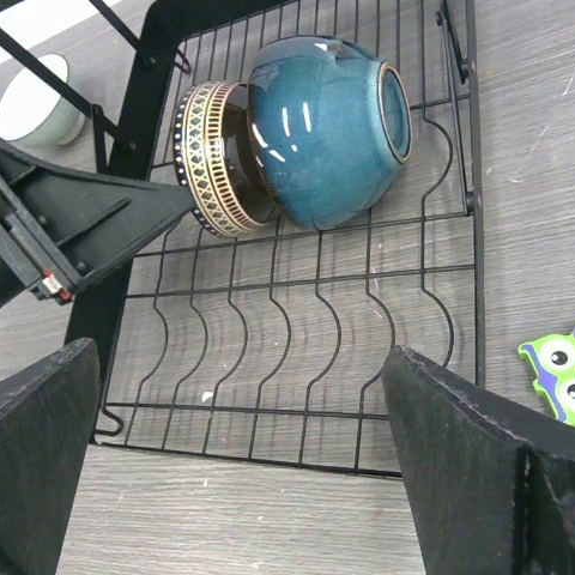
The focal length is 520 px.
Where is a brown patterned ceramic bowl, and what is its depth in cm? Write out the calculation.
Position in the image: (216, 158)
Opposite edges: (200, 83), (236, 236)
Span in pixels = √((236 − 200)² + (236 − 83)²) = 157 px
Physical span ≈ 10.3 cm
Depth = focal length × physical span / span in pixels = 520 × 10.3 / 157 = 34.1 cm
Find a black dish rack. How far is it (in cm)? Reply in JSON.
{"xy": [254, 322], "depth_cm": 39.4}
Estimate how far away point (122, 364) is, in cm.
44.5
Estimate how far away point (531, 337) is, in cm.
30.2
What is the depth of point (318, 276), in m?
0.350
